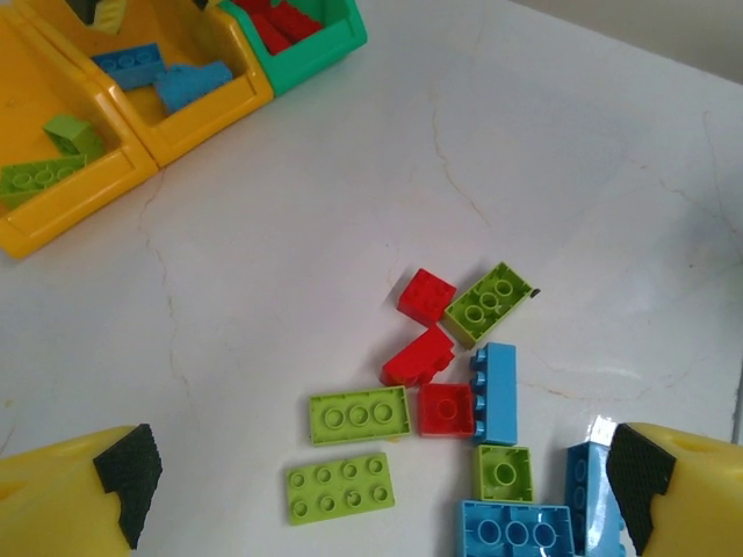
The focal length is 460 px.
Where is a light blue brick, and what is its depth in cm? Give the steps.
Location: (493, 362)
Endpoints: (492, 342), (495, 443)
Size in the image = √((495 − 492)² + (443 − 342)²) = 101 px
Actual size ≈ 6.4 cm
Depth = focal length × actual size / size in the image = 460 × 6.4 / 101 = 29.1 cm
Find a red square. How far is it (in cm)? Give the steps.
Location: (445, 405)
Endpoints: (418, 411), (473, 411)
Size in the image = 473 − 418 = 55 px
Actual size ≈ 3.5 cm
Depth = focal length × actual size / size in the image = 460 × 3.5 / 55 = 29.3 cm
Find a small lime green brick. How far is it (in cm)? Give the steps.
Location: (502, 467)
Endpoints: (474, 473), (531, 473)
Size in the image = 531 − 474 = 57 px
Actual size ≈ 3.4 cm
Depth = focal length × actual size / size in the image = 460 × 3.4 / 57 = 27.4 cm
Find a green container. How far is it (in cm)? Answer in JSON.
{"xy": [293, 66], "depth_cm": 41.1}
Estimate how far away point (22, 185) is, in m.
0.35
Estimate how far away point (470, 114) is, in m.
0.45
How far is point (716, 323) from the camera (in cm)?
35.4
